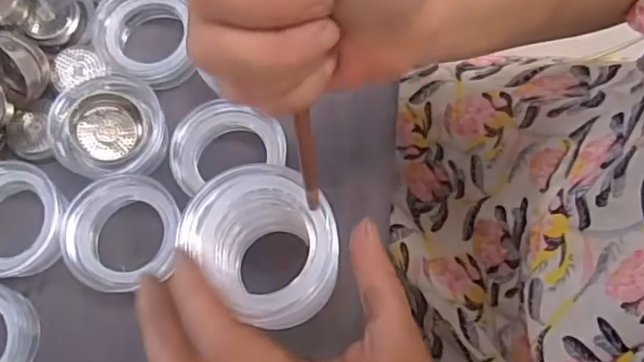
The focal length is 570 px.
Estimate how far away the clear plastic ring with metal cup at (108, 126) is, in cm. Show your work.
Edge pixels: (47, 126), (167, 127)
Real size ≈ 7.6 cm
Size in pixels = sqrt((167 - 47)^2 + (127 - 126)^2) = 120 px
Distance from the camera = focal length * real size / size in pixels = 570 * 7.6 / 120 = 36.1 cm
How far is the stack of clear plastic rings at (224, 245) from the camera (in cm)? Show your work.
Edge pixels: (258, 163), (258, 327)
Real size ≈ 8.4 cm
Size in pixels = 327 - 163 = 164 px
Distance from the camera = focal length * real size / size in pixels = 570 * 8.4 / 164 = 29.2 cm
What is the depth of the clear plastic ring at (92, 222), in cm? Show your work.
Edge pixels: (60, 233), (176, 233)
Real size ≈ 7.0 cm
Size in pixels = 176 - 60 = 116 px
Distance from the camera = focal length * real size / size in pixels = 570 * 7.0 / 116 = 34.4 cm
